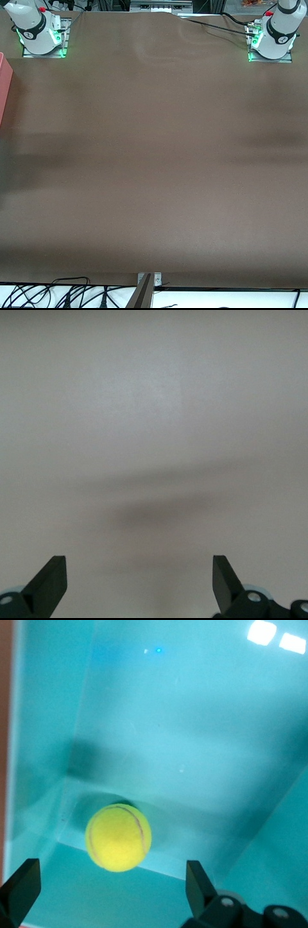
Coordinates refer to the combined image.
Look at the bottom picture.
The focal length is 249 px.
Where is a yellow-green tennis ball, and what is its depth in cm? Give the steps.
Pixel: (117, 836)
Opposite edges: (118, 803), (118, 872)
Apparent span = 872 - 803 = 69 px
True span: about 6.5 cm
Distance from the camera = focal length * true span / apparent span = 249 * 6.5 / 69 = 23.5 cm
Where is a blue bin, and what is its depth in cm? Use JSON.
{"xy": [194, 735], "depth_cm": 22.4}
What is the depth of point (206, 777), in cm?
24.3
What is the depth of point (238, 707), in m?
0.208
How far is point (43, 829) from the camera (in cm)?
24.6
